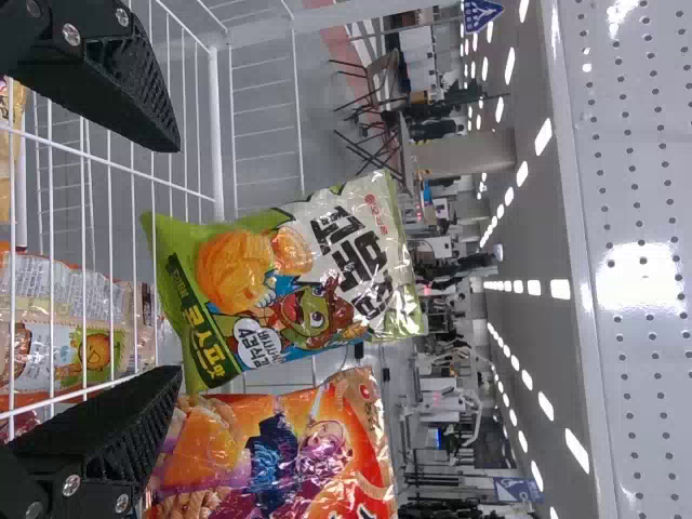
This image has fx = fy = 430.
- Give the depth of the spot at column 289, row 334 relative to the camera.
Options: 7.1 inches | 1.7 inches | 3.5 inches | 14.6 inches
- 14.6 inches
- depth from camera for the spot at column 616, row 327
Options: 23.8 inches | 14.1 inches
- 14.1 inches
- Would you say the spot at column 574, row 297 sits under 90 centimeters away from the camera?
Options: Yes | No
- Yes
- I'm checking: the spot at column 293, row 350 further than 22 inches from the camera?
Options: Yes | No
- No
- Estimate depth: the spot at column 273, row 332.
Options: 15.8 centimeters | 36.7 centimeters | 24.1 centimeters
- 36.7 centimeters
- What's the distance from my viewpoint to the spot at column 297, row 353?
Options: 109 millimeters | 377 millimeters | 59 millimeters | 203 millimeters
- 377 millimeters
